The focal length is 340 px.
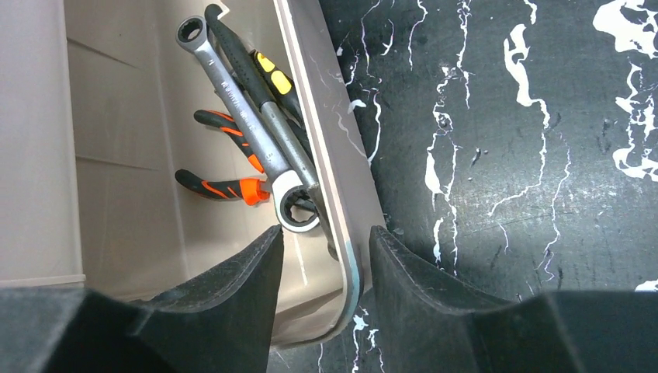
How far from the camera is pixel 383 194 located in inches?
9.09

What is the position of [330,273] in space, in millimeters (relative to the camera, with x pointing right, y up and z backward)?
(0, -54, -216)

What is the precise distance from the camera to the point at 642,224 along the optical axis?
0.551ft

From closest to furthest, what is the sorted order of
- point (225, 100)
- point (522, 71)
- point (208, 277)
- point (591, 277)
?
point (208, 277)
point (591, 277)
point (522, 71)
point (225, 100)

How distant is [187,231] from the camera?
0.268m

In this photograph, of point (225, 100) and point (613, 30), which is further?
point (225, 100)

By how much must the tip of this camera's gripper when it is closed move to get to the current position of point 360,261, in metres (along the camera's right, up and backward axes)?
(0.015, -0.011, 0.008)

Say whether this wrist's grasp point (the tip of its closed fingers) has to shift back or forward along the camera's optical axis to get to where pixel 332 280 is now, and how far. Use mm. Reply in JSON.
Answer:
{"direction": "forward", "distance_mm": 65}

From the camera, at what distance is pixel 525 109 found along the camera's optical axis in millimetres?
198

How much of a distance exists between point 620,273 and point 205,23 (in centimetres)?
32.8

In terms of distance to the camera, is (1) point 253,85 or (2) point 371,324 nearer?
(2) point 371,324

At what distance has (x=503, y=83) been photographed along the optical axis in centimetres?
20.5

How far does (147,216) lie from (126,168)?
0.039 metres

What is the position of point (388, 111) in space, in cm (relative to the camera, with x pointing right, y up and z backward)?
(4.1, 5.5, -23.7)

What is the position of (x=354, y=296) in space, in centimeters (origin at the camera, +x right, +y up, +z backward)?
(1.0, -4.3, -13.5)

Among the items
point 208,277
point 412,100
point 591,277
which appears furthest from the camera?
point 412,100

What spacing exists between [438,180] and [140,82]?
9.78 inches

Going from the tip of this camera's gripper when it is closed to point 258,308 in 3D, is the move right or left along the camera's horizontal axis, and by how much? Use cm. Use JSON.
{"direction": "left", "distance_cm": 1.9}

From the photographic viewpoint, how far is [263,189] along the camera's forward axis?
252mm

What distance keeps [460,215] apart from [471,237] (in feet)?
0.047

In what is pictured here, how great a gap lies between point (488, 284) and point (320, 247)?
0.340 feet

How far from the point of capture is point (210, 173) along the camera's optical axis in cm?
27.2

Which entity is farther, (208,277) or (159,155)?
(159,155)

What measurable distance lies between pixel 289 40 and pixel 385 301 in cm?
12.4

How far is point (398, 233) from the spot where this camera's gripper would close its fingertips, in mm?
88

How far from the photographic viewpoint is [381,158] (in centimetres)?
23.5

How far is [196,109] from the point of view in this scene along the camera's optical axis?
0.284 metres
